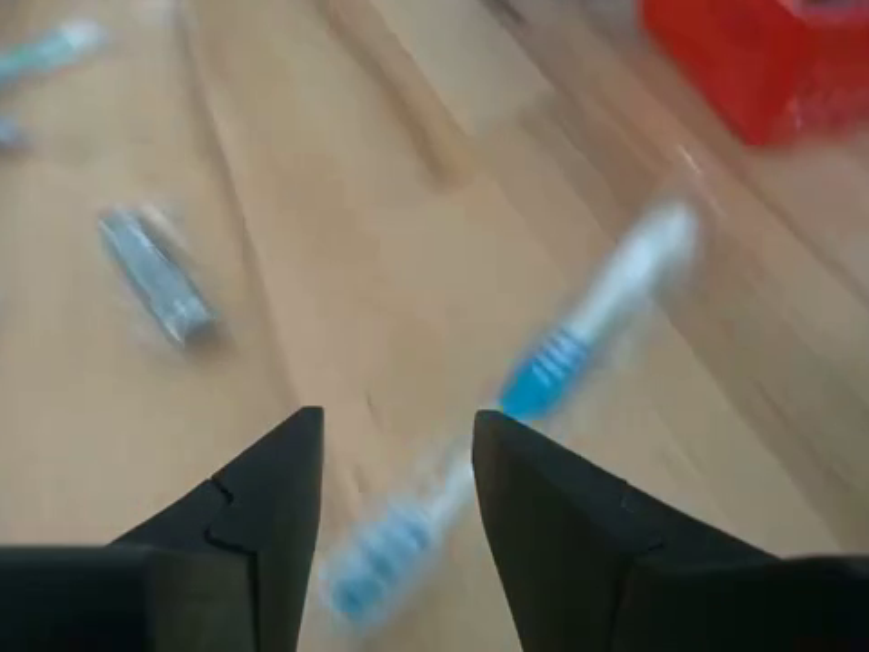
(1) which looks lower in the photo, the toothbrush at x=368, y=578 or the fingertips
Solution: The toothbrush at x=368, y=578.
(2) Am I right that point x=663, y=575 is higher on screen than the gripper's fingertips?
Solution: No.
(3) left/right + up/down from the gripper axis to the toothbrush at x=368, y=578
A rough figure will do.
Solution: 0.01 metres to the left, 0.05 metres down.
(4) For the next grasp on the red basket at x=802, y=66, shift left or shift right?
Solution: Right.
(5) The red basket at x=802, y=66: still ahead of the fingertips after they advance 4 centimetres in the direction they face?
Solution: Yes.
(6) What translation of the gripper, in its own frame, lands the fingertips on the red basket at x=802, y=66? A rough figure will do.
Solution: 0.11 metres to the right, 0.07 metres up, 0.08 metres forward.
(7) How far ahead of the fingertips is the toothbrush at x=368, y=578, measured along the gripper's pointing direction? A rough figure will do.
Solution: Roughly 0.01 metres.
